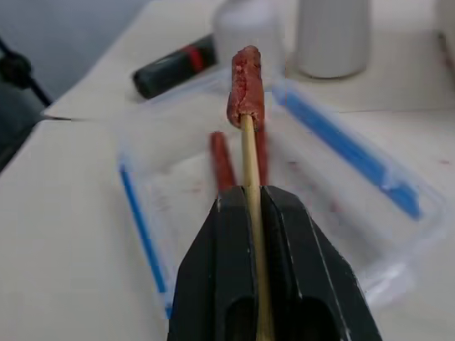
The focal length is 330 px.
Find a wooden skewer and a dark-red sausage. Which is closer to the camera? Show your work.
Wooden skewer: pixel (251, 160), depth ≈ 10.5 cm
Dark-red sausage: pixel (244, 85), depth ≈ 15.0 cm
Compare the depths: 10.5 < 15.0
Answer: wooden skewer
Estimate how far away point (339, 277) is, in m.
0.06
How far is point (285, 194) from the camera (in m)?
0.08
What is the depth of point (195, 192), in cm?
27.9
